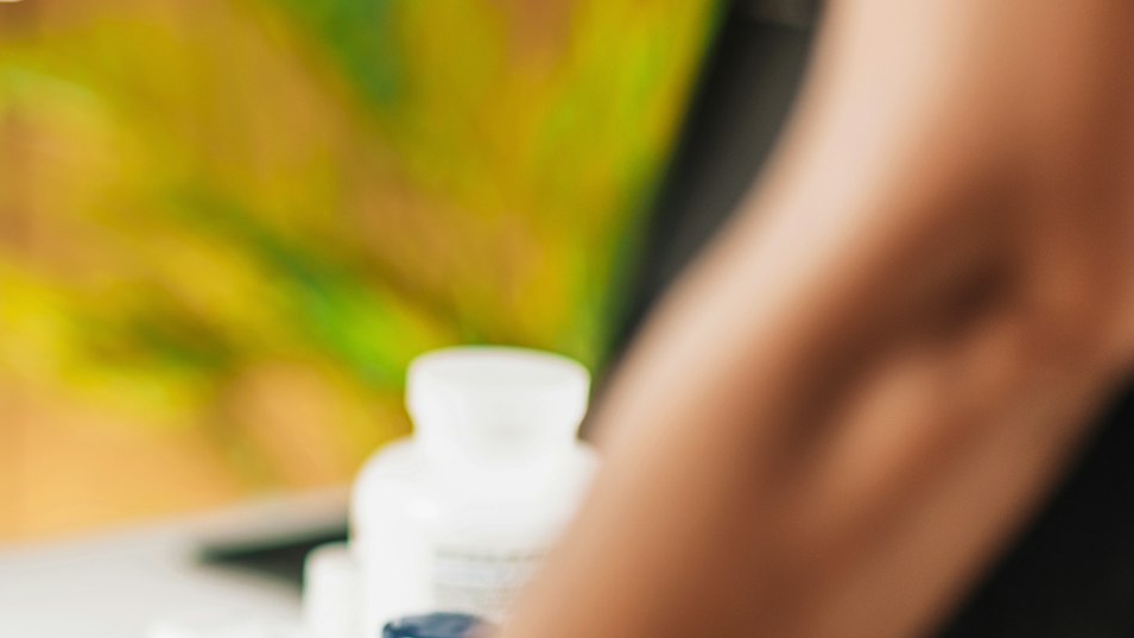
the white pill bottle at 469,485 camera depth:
107.8 centimeters
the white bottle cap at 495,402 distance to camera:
108.2 centimeters
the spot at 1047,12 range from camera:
68.6 centimeters
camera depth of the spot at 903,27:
69.6 centimeters
